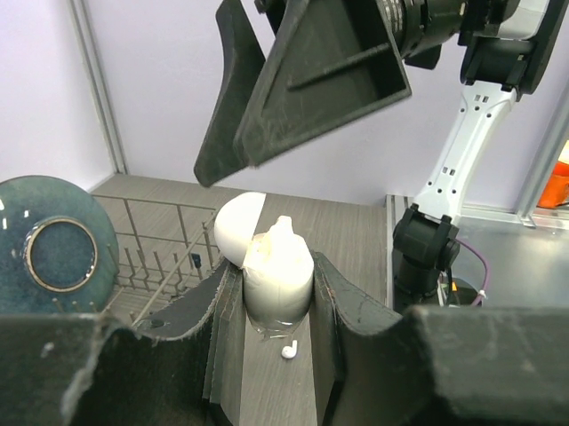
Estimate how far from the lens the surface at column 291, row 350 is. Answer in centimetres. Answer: 46.8 centimetres
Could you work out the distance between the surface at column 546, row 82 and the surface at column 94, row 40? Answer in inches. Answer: 37.5 inches
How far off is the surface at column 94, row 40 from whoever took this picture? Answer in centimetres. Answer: 79.9 centimetres
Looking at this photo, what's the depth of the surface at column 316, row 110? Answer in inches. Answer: 5.7 inches
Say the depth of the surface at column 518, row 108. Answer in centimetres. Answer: 67.1 centimetres
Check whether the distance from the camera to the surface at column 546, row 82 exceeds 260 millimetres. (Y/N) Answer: Y
